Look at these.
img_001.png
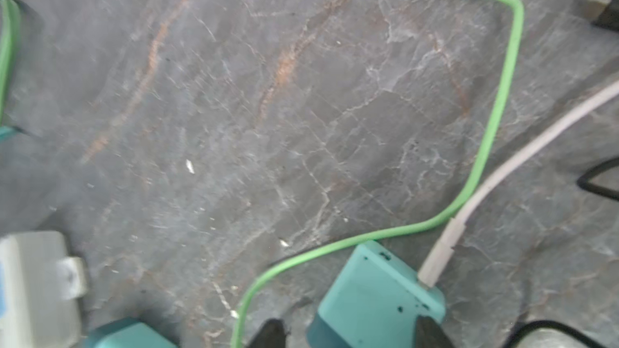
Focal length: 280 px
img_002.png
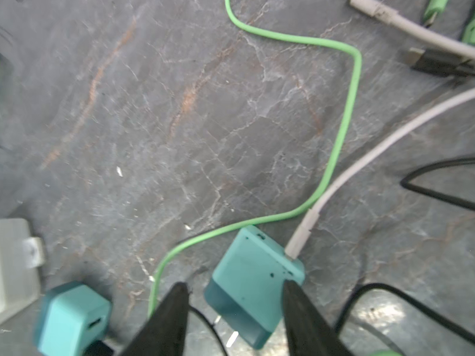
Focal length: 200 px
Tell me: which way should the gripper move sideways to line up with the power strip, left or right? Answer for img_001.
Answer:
Left
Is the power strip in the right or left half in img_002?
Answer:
Left
